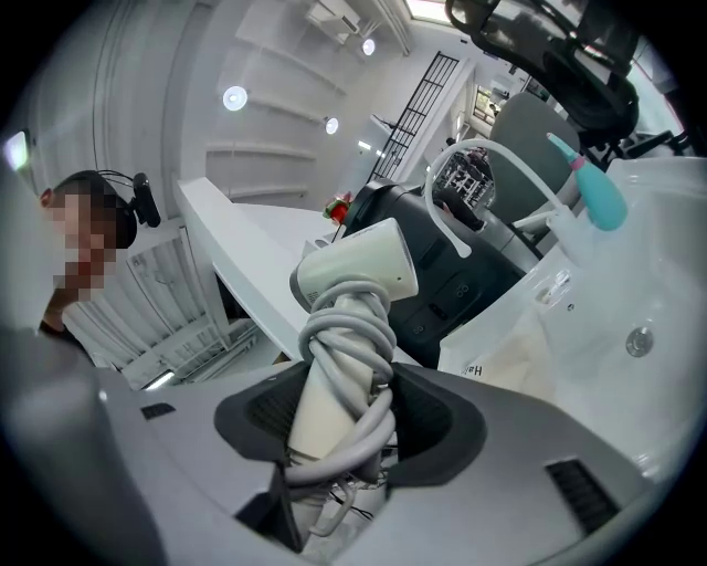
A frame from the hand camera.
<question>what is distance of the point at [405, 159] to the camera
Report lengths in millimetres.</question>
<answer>~4746 mm</answer>
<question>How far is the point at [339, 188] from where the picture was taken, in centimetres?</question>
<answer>~601.9 cm</answer>
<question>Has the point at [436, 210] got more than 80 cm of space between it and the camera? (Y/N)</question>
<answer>N</answer>
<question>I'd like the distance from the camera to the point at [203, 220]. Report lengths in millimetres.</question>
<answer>~682 mm</answer>
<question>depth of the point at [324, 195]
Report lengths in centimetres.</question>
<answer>~601.5 cm</answer>
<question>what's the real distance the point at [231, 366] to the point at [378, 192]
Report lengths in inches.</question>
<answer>~173.0 in</answer>
